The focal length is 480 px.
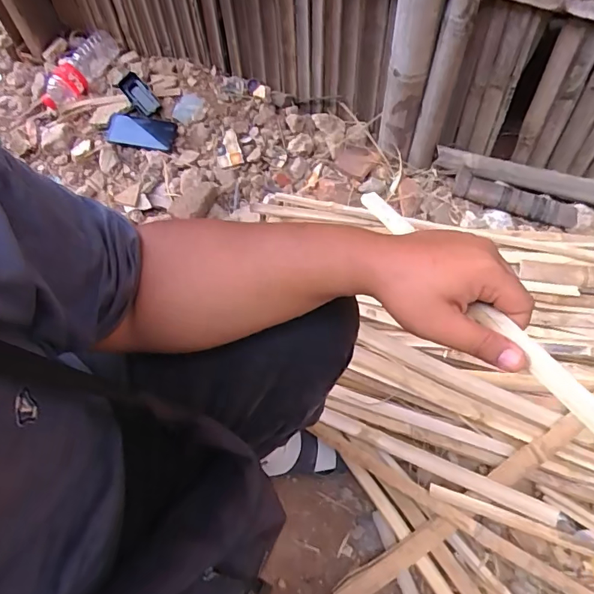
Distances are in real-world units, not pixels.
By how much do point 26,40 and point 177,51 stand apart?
0.431m

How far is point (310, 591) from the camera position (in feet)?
2.365

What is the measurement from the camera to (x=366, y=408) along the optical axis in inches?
30.67

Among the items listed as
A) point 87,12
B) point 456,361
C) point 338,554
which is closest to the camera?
point 338,554

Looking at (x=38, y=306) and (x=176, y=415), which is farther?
(x=176, y=415)

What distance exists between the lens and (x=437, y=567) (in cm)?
69.7

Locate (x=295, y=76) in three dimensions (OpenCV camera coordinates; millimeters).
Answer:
(-4, -526, 1138)

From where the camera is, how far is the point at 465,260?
1.123ft

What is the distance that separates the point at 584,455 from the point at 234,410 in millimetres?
576

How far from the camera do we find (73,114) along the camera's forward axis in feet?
3.814

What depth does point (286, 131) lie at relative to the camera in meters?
1.092

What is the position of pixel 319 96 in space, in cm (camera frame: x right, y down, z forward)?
(5.4, -47.6, 113.6)

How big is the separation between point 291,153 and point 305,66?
0.706 feet

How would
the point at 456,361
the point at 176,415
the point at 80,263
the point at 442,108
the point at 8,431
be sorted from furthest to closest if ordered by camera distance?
1. the point at 442,108
2. the point at 456,361
3. the point at 176,415
4. the point at 80,263
5. the point at 8,431

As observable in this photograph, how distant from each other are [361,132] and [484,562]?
838mm

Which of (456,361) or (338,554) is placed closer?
(338,554)

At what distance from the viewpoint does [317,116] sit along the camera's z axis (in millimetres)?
1100

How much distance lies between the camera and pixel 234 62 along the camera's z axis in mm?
1169

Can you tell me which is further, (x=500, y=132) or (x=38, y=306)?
(x=500, y=132)

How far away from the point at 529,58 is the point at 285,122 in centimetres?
50.6

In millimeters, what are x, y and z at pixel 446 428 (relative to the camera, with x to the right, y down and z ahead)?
(239, 210, 765)

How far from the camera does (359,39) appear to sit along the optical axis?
3.280ft

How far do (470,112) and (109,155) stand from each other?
78.7 cm
